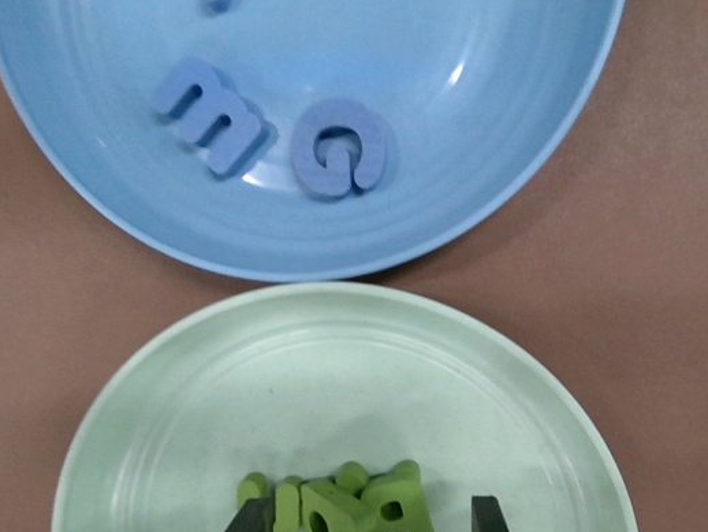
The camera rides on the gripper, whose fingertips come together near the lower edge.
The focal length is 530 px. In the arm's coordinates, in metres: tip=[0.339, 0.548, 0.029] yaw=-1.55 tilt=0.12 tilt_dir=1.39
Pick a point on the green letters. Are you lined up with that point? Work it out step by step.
Green letters: at (349, 513)
Spot straight below the gripper: (379, 497)
Offset right in the picture ≈ -0.009 m
Offset up in the picture ≈ -0.004 m
Picture right, in the arm's axes = (cos(yaw), sin(yaw)) = (cos(-1.55), sin(-1.55)) = (0.021, -1.000)
Picture up, in the arm's axes = (-sin(yaw), cos(yaw)) = (1.000, 0.021)
Move = offset right · picture right + offset up · picture up = -0.009 · (0.021, -1.000) + (-0.004) · (1.000, 0.021) = (-0.004, 0.009) m
New position = tip + move = (0.339, 0.548) + (-0.004, 0.009) = (0.335, 0.557) m
Distance to move = √((-0.004)² + 0.009²) = 0.010 m
Lined up (within 0.02 m)? 0.010 < 0.02, so yes
